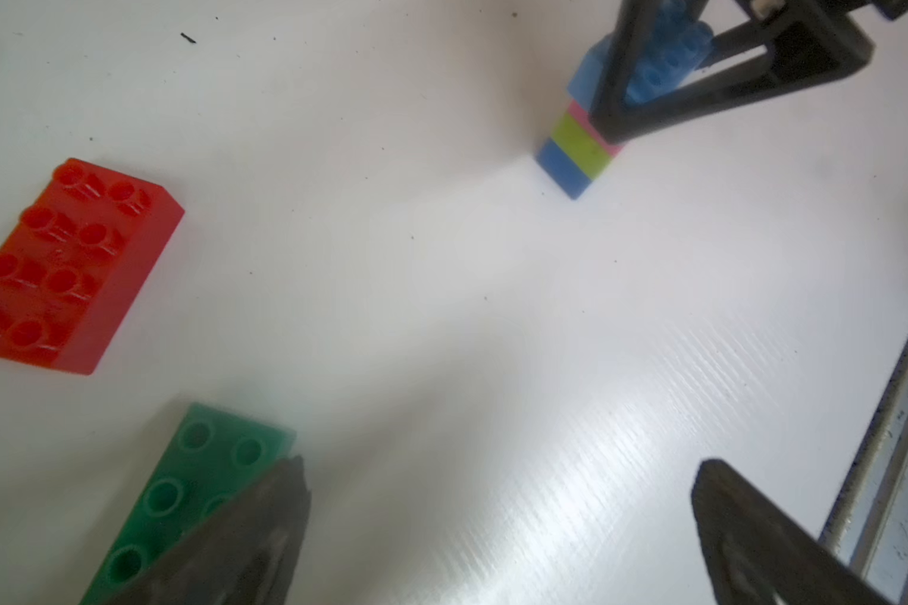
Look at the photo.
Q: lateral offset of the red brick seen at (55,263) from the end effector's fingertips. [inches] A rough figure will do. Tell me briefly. 6 in to the left or so.
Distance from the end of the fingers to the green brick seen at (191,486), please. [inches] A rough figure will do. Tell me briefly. 4 in.
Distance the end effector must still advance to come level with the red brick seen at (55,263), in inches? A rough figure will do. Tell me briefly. Approx. 2 in.
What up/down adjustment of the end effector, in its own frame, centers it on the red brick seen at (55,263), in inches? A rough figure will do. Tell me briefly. Just 1 in up.
